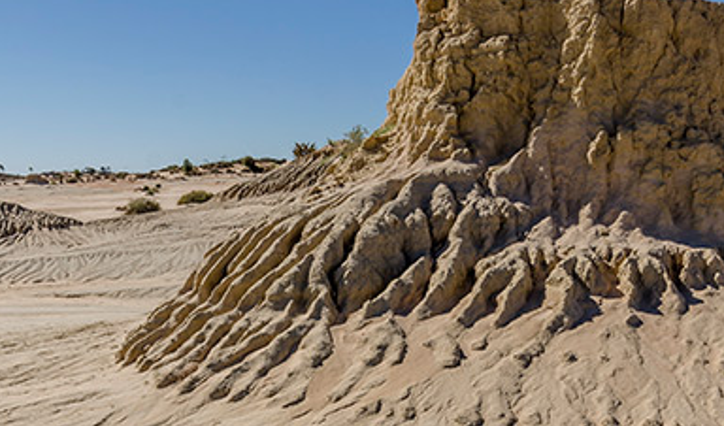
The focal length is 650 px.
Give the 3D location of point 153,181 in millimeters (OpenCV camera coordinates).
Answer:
(-15703, -2238, 48925)

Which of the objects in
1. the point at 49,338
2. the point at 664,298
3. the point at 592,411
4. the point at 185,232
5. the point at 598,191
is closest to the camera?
the point at 592,411

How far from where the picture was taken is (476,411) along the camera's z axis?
13.6ft

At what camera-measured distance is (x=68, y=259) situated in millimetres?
15954

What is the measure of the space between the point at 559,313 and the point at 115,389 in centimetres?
373

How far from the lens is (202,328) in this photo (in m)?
5.78

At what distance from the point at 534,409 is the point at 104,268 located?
13451 mm

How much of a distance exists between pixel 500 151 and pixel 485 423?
305cm

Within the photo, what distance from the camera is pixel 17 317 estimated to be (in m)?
10.1

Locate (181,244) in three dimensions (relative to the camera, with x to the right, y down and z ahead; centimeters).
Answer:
(-484, 87, 1731)

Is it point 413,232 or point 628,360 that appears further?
point 413,232

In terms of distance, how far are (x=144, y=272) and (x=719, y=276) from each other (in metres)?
12.9

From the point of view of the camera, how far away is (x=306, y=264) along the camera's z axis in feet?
18.6

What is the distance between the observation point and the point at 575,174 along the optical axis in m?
5.93

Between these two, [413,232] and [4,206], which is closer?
[413,232]

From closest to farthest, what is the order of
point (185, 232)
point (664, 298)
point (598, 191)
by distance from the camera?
1. point (664, 298)
2. point (598, 191)
3. point (185, 232)

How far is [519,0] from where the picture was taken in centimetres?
635

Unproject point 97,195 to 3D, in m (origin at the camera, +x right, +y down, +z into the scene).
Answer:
(-15.97, -1.00, 39.04)

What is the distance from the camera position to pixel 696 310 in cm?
484

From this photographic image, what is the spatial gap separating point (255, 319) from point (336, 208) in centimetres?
138

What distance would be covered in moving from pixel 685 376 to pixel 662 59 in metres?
3.16

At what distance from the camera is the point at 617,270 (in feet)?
16.8

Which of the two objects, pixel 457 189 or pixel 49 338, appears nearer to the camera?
pixel 457 189
